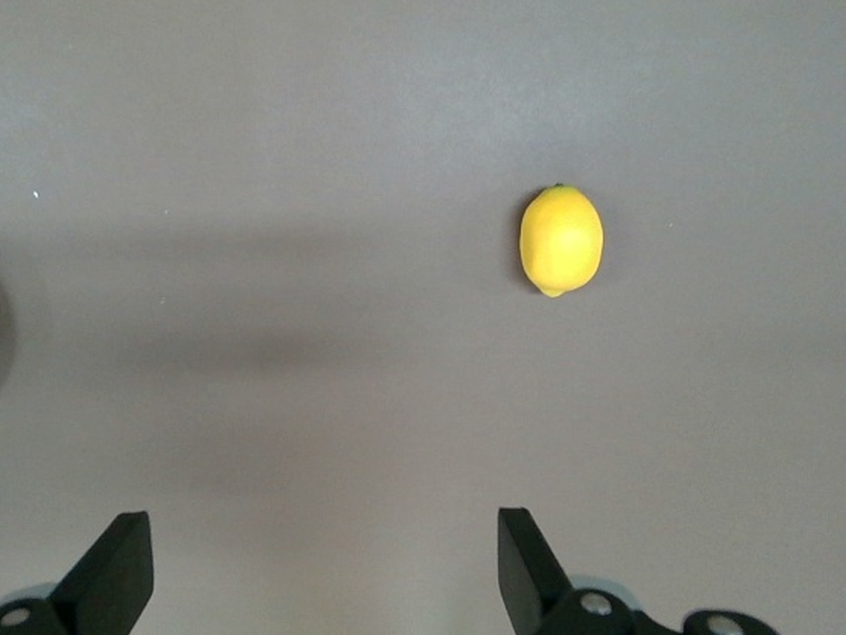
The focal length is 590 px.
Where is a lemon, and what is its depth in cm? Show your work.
Location: (561, 242)
Edge pixels: (561, 184), (561, 293)
Apparent size = 293 − 184 = 109 px
Actual size ≈ 8.8 cm
Distance = focal length × actual size ÷ apparent size = 590 × 8.8 ÷ 109 = 47.6 cm
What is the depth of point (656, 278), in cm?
51.9
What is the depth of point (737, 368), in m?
0.535
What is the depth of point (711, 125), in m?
0.486
